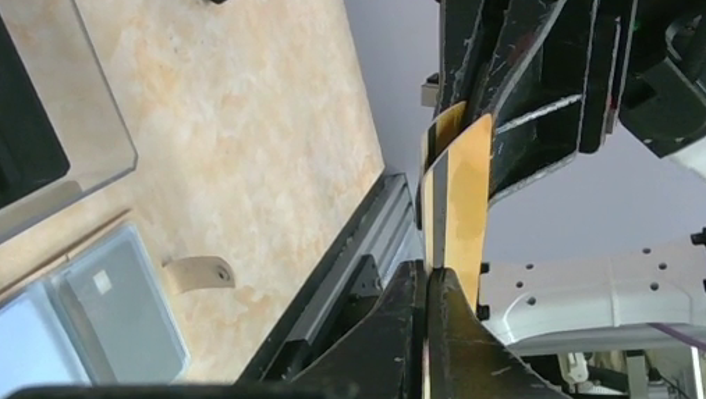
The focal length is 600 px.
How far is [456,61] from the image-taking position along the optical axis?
185 millimetres

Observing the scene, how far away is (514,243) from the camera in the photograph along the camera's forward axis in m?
0.869

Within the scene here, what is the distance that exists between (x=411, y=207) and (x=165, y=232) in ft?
1.767

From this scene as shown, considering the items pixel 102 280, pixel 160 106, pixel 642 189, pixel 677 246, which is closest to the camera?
pixel 102 280

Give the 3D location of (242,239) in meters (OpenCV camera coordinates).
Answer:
(-0.081, 0.030, 0.463)

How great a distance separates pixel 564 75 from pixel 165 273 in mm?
270

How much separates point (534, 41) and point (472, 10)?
0.023 metres

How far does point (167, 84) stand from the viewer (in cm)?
40.5

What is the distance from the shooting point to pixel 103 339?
0.318 meters

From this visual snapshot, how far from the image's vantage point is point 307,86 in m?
0.605

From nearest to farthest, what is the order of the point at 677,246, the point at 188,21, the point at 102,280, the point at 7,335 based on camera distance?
the point at 7,335
the point at 102,280
the point at 188,21
the point at 677,246

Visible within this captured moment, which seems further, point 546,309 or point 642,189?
point 642,189

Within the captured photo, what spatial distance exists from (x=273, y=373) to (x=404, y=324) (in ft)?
1.317

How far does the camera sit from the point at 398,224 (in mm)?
825

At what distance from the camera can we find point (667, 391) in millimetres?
1023

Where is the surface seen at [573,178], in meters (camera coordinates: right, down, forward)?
(0.303, -0.029, 0.800)

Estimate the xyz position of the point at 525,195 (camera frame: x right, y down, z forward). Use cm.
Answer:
(24.5, -0.6, 83.0)

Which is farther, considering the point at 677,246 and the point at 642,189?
the point at 642,189

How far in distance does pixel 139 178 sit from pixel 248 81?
0.529 ft

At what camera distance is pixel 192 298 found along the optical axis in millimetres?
402

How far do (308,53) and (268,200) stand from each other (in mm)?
189

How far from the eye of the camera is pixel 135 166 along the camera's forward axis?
36.8 centimetres

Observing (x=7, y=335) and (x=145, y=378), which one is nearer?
(x=7, y=335)
